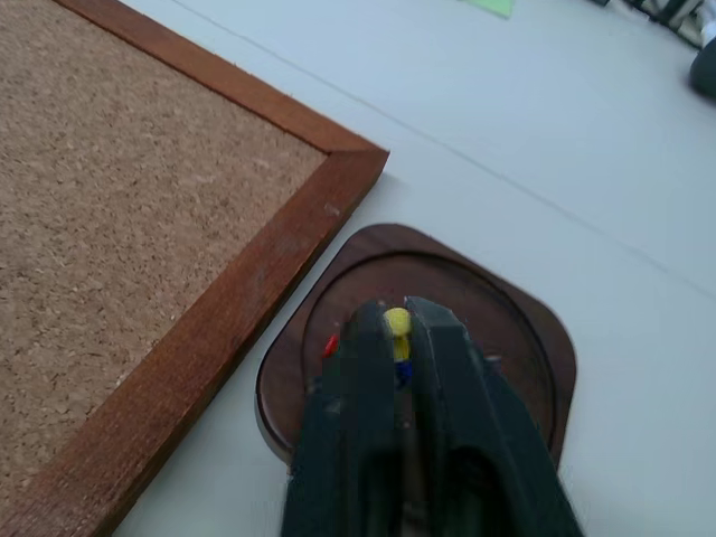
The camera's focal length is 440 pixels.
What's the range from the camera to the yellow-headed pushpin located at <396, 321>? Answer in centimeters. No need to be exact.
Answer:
about 9 centimeters
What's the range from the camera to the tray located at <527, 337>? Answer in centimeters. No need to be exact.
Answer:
about 15 centimeters
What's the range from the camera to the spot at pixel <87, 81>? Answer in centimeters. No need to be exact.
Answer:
about 16 centimeters
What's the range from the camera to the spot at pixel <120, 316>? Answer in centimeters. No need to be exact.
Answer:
about 12 centimeters
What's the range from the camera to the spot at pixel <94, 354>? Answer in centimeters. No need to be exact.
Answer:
about 11 centimeters
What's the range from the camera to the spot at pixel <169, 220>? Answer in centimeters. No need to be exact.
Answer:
about 14 centimeters
